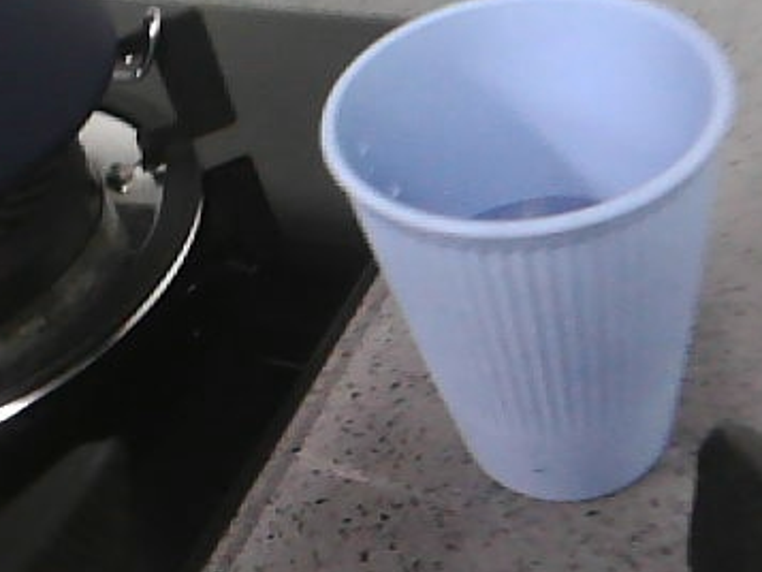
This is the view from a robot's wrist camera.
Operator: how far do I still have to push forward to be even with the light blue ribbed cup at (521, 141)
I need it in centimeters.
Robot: Approx. 14.8 cm.
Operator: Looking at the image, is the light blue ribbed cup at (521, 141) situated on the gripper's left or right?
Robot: I'm going with right.
